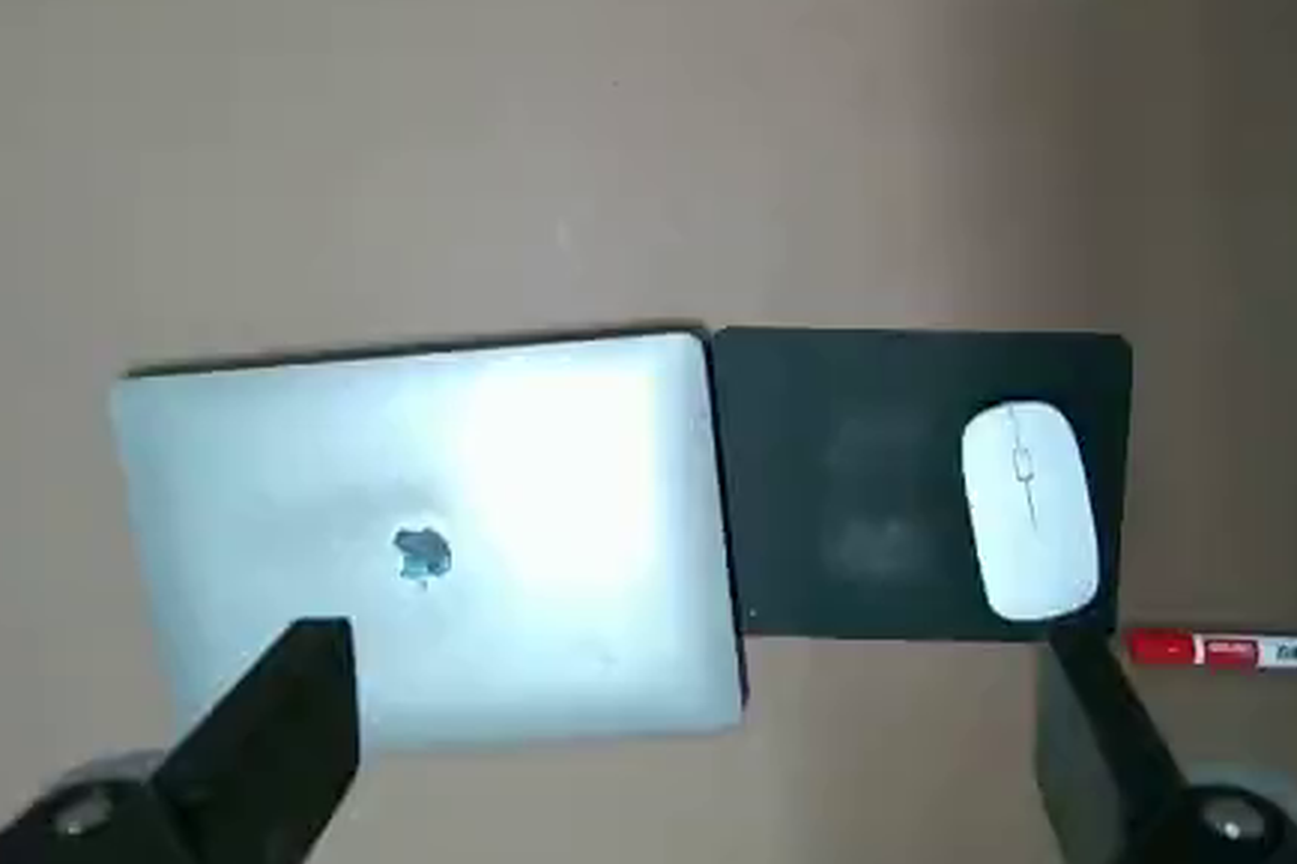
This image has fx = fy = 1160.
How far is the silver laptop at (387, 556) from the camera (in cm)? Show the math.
Actual size ≈ 30.5 cm
Edge pixels: (146, 576), (721, 529)
Apparent size = √((721 − 146)² + (576 − 529)²) = 577 px
Depth = focal length × actual size ÷ apparent size = 1160 × 30.5 ÷ 577 = 61.3 cm
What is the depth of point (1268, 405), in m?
0.573
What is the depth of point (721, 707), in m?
0.606
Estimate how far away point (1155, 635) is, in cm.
59.0
